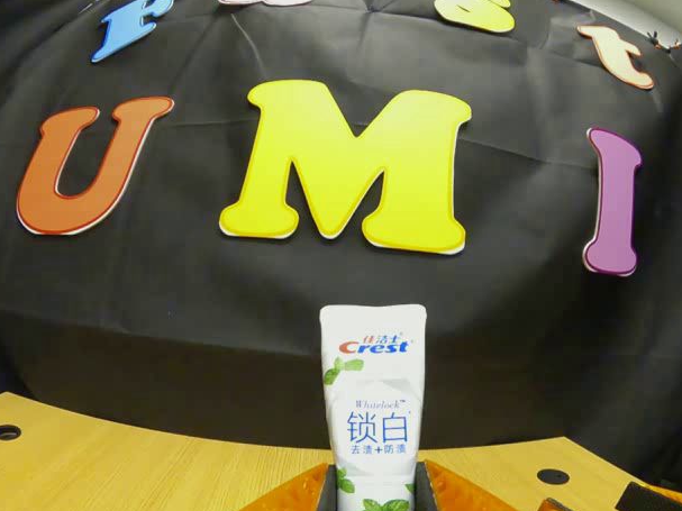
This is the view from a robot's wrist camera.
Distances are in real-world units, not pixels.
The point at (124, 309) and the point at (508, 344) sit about 23 inches from each other.
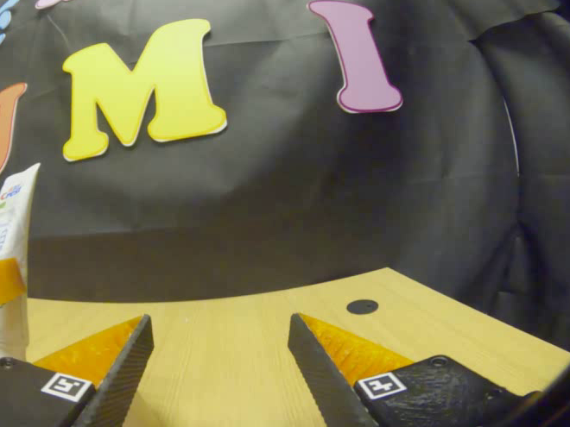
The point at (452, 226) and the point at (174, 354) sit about 24 inches from each other.
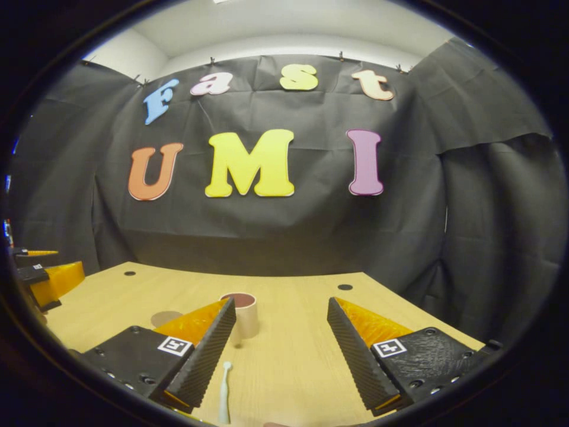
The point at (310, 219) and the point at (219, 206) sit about 14 inches from each other.
